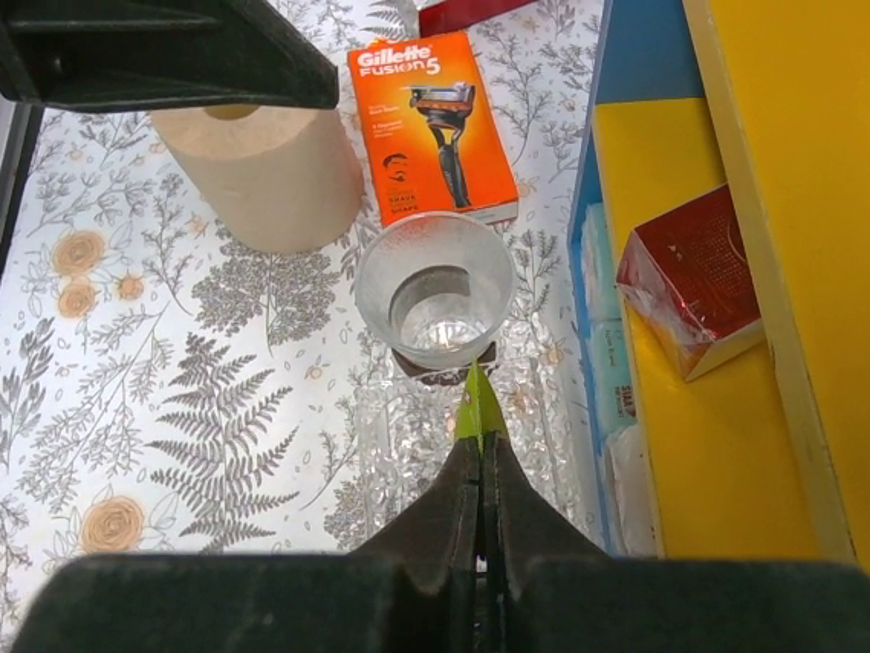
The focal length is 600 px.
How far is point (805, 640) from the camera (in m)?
0.032
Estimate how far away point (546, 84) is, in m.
0.498
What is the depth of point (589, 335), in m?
0.393
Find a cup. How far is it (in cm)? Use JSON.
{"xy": [436, 276], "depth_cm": 36.0}
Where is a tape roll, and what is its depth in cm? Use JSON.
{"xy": [277, 168], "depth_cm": 36.2}
